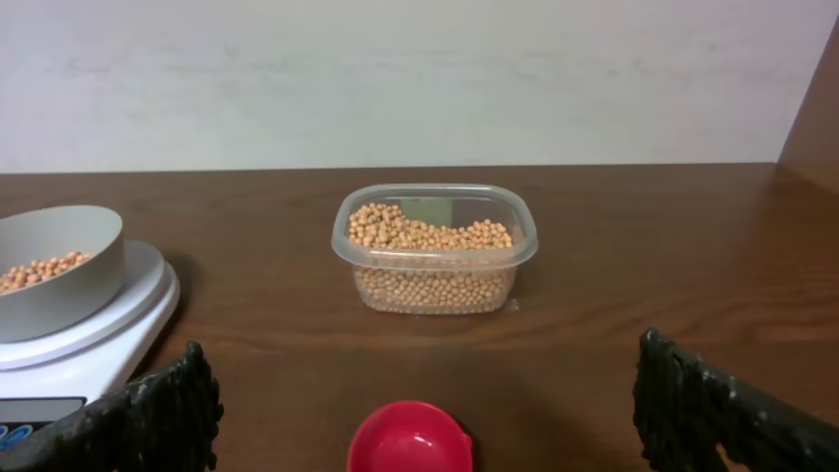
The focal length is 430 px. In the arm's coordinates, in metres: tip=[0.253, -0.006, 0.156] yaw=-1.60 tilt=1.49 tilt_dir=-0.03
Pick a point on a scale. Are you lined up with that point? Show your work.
Scale: at (62, 367)
Spot straight below the gripper: below the image
Offset right in the image ≈ -0.236 m
Offset up in the image ≈ 0.133 m
Image right, in the arm's axes = (cos(yaw), sin(yaw)) = (cos(-1.60), sin(-1.60)) = (-0.029, -1.000)
Image up, in the arm's axes = (-sin(yaw), cos(yaw)) = (1.000, -0.029)
Move = offset right × image right + offset up × image up = -0.236 × (-0.029, -1.000) + 0.133 × (1.000, -0.029) = (0.140, 0.232) m
Goal = tip + move = (0.253, -0.006) + (0.140, 0.232) = (0.393, 0.226) m
Distance to move = √(0.140² + 0.232²) = 0.271 m
Lined up (within 0.02 m)? 0.271 ≥ 0.02, so no
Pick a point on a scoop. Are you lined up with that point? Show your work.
Scoop: at (409, 439)
Spot straight below the gripper: below the image
Offset right in the image ≈ -0.005 m
Offset up in the image ≈ 0.083 m
Image right, in the arm's axes = (cos(yaw), sin(yaw)) = (cos(-1.60), sin(-1.60)) = (-0.029, -1.000)
Image up, in the arm's axes = (-sin(yaw), cos(yaw)) = (1.000, -0.029)
Move = offset right × image right + offset up × image up = -0.005 × (-0.029, -1.000) + 0.083 × (1.000, -0.029) = (0.083, 0.003) m
Goal = tip + move = (0.253, -0.006) + (0.083, 0.003) = (0.336, -0.003) m
Distance to move = √(0.083² + 0.003²) = 0.083 m
Lined up (within 0.02 m)? 0.083 ≥ 0.02, so no
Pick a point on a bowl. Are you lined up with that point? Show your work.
Bowl: at (42, 234)
Spot straight below the gripper: below the image
Offset right in the image ≈ -0.298 m
Offset up in the image ≈ 0.223 m
Image right, in the arm's axes = (cos(yaw), sin(yaw)) = (cos(-1.60), sin(-1.60)) = (-0.029, -1.000)
Image up, in the arm's axes = (-sin(yaw), cos(yaw)) = (1.000, -0.029)
Move = offset right × image right + offset up × image up = -0.298 × (-0.029, -1.000) + 0.223 × (1.000, -0.029) = (0.232, 0.292) m
Goal = tip + move = (0.253, -0.006) + (0.232, 0.292) = (0.485, 0.286) m
Distance to move = √(0.232² + 0.292²) = 0.373 m
Lined up (within 0.02 m)? 0.373 ≥ 0.02, so no
